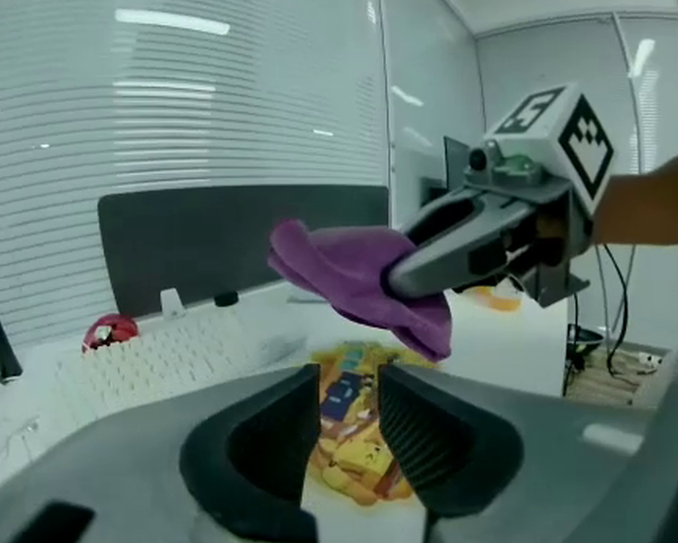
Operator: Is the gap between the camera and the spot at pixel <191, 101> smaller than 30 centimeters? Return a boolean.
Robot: False
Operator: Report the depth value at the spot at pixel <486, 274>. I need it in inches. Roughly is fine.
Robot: Depth: 5 inches.
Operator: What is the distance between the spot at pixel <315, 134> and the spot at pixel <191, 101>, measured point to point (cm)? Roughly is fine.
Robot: Roughly 34 centimeters in a straight line.
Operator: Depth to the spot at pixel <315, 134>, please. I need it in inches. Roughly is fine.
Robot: It's about 24 inches away.
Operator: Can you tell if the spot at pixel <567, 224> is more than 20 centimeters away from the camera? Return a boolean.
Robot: False
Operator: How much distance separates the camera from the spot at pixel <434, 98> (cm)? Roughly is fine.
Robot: 100 centimeters from the camera.
